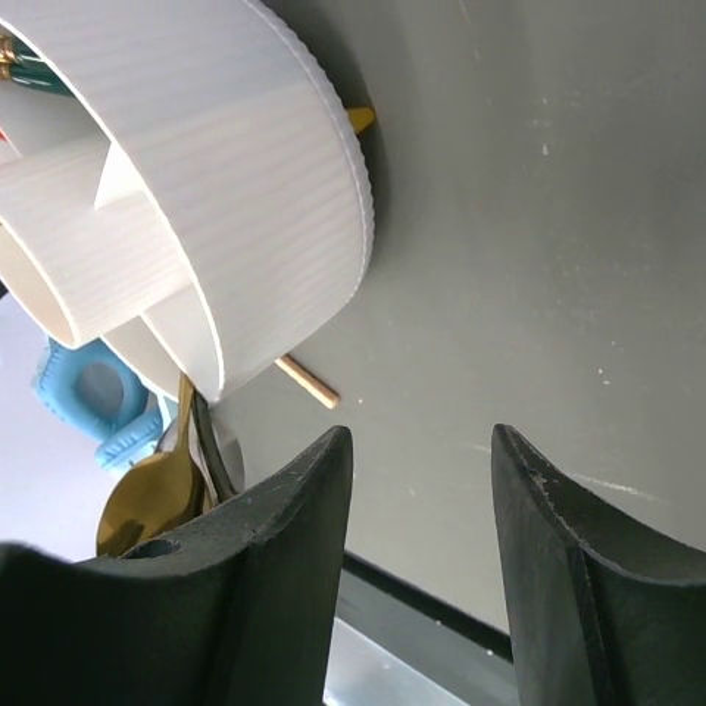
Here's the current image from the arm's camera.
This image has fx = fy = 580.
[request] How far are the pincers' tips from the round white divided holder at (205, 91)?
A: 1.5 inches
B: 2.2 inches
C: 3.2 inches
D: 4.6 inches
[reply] D
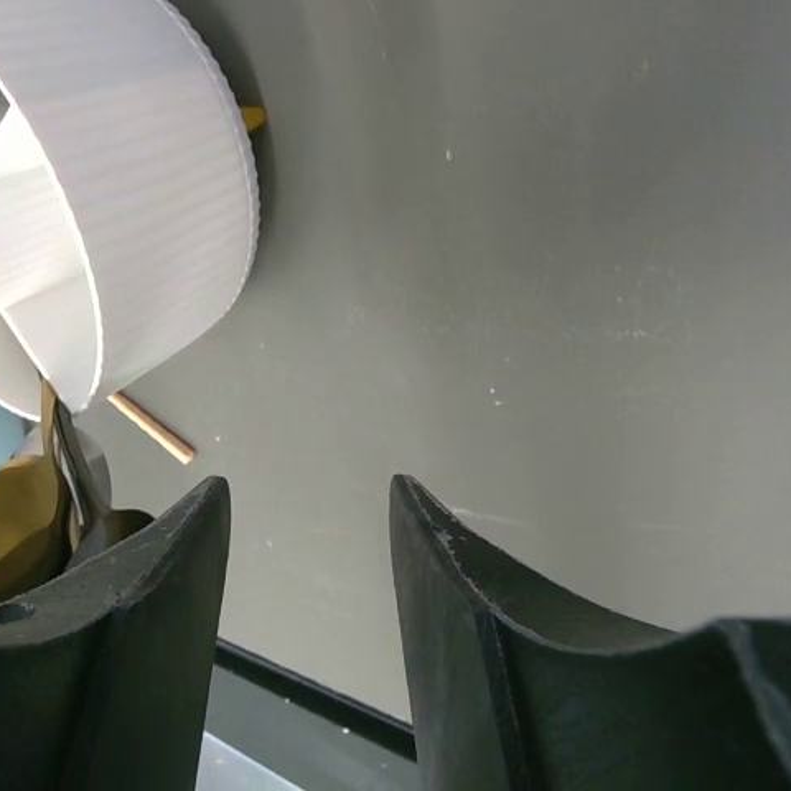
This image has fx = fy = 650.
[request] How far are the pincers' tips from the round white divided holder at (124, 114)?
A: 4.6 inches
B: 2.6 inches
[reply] A
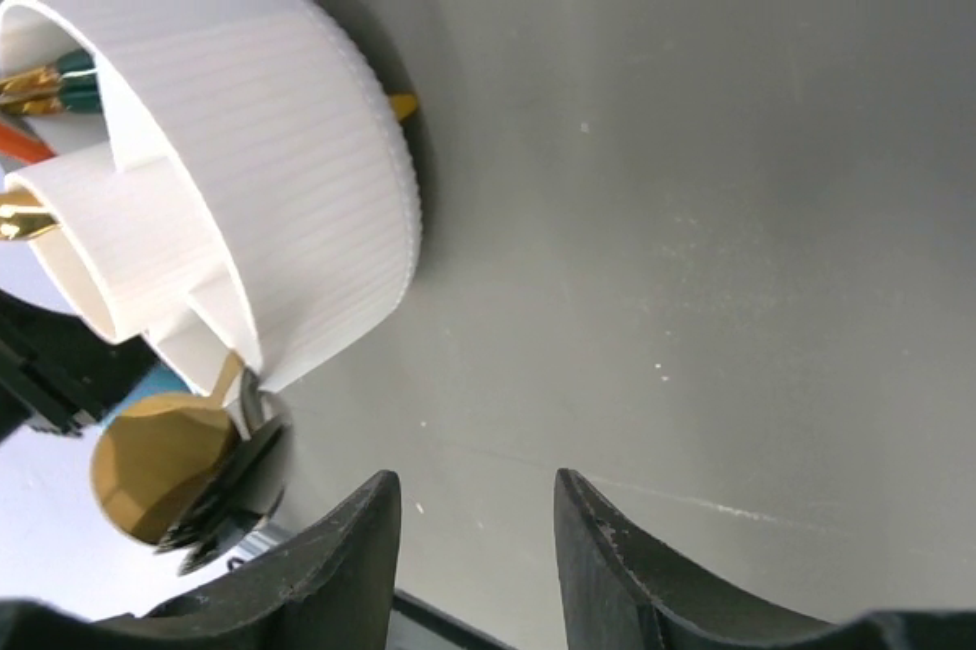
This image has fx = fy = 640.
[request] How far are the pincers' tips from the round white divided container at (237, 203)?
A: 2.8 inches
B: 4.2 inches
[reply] B
